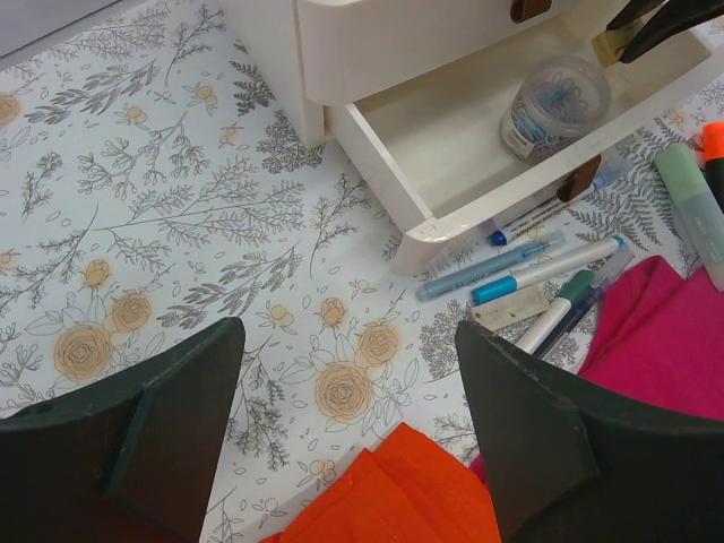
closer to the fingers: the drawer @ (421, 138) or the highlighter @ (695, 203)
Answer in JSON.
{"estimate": "drawer"}

